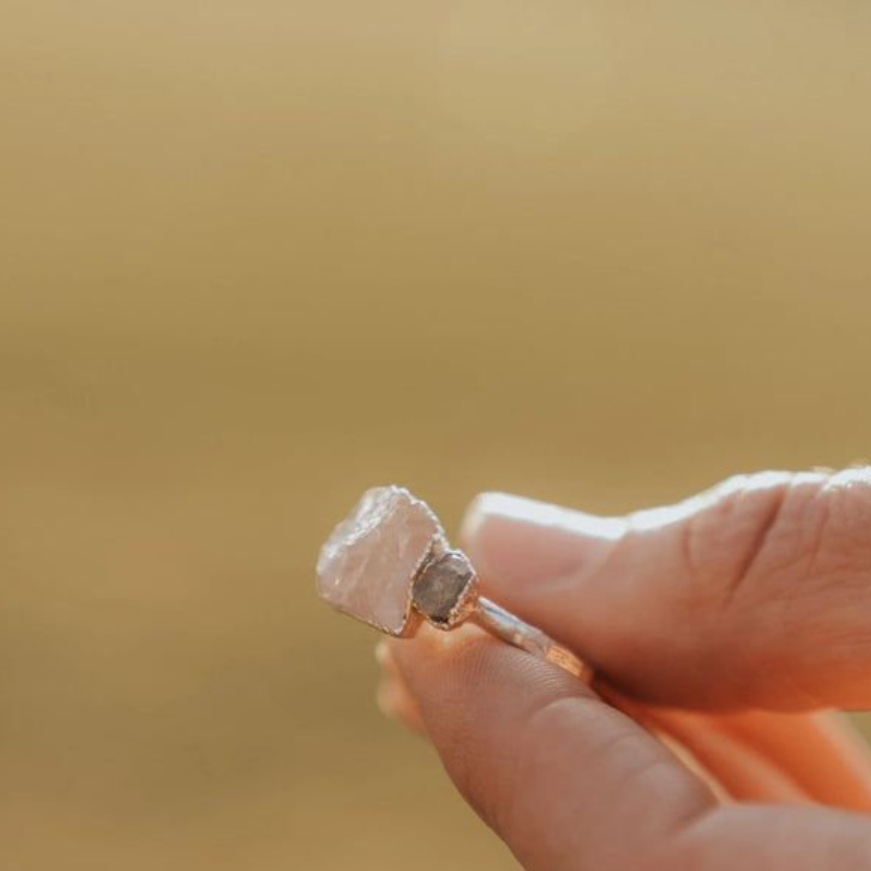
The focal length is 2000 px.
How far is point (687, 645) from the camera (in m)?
0.185
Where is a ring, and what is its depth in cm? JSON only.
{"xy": [415, 576], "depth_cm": 18.0}
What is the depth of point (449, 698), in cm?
17.8
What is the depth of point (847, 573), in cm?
17.3
